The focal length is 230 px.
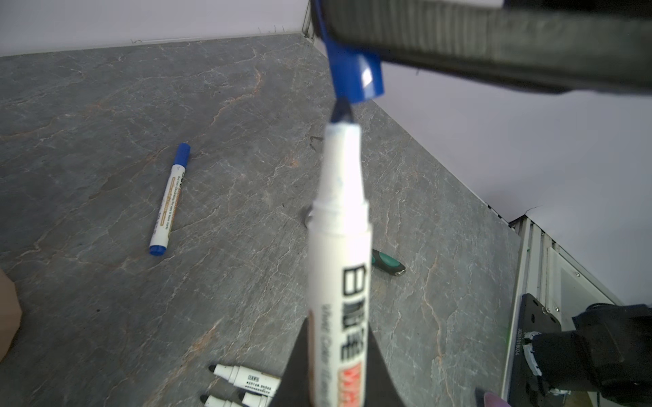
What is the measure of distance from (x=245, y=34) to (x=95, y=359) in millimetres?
580

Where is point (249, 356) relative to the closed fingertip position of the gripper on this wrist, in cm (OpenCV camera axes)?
(-7.5, 8.7, 12.2)

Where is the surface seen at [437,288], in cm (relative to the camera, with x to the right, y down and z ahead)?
(15.8, 12.1, 33.8)

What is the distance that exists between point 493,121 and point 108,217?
65.4 cm

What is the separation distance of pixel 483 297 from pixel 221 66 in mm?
578

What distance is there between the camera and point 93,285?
0.661 ft

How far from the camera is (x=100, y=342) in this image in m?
0.186

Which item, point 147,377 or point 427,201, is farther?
point 427,201

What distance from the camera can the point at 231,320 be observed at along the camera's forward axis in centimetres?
22.5

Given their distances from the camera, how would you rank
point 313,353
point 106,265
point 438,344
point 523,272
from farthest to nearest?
point 523,272
point 438,344
point 106,265
point 313,353

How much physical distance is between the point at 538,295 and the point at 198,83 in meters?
0.684

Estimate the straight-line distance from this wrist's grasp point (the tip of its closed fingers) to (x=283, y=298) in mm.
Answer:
174

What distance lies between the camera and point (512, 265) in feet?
1.411

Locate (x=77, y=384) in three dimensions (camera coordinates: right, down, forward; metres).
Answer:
(-0.188, 0.128, 0.170)

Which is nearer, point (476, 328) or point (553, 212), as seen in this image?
point (476, 328)

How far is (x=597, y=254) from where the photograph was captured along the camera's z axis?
1.637ft

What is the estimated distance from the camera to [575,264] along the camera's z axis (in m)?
0.513

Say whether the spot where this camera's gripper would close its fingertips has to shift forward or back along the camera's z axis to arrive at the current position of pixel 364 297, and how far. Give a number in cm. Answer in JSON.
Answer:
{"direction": "back", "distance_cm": 4.6}

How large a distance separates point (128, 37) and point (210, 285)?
414mm

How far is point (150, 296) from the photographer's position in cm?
21.2

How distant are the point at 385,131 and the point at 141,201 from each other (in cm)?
44.0

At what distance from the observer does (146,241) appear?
23.3 centimetres

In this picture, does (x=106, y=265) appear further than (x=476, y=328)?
No

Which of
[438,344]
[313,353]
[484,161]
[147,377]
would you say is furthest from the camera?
[484,161]

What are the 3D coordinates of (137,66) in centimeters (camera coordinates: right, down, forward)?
(-29.1, -18.8, 34.4)

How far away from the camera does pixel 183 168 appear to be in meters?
0.277

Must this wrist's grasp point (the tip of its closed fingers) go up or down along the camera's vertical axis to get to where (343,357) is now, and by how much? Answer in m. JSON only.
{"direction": "up", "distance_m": 0.020}
